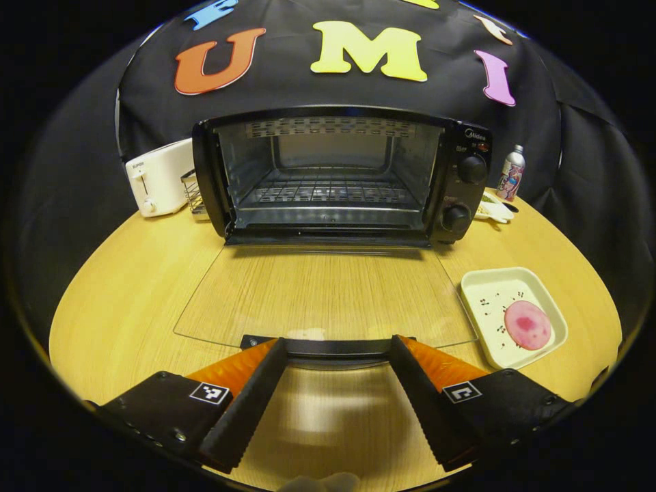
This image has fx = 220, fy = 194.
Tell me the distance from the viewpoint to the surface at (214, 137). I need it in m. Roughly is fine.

0.18m or so.

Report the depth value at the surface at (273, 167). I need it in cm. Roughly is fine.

39cm.

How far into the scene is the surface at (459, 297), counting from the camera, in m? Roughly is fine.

That's 0.20m.

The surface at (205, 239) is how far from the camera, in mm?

It's about 303mm away.

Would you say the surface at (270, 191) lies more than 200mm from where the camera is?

yes

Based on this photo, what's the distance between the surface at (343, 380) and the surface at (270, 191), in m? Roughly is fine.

Around 0.31m, point to point.

